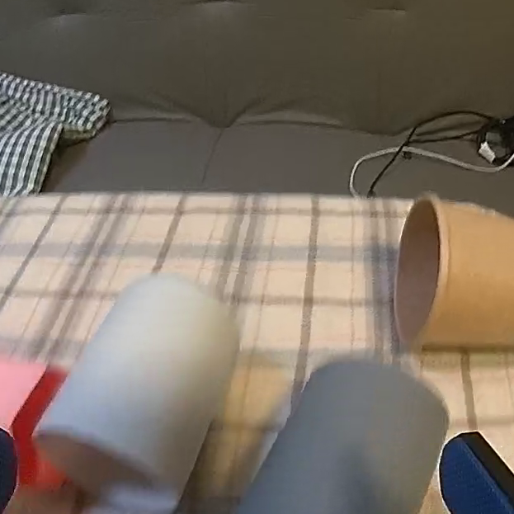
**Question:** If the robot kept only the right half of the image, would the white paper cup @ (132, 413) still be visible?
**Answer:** no

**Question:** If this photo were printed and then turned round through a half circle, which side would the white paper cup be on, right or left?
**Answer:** right

